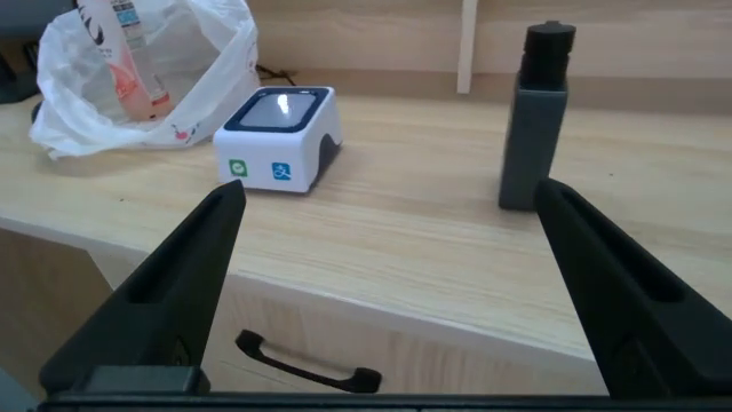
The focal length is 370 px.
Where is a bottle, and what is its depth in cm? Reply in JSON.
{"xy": [110, 18], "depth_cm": 48.2}
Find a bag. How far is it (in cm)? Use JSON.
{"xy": [199, 30], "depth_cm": 59.7}
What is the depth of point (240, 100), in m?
0.505
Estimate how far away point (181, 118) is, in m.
0.457
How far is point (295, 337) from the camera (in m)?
0.314
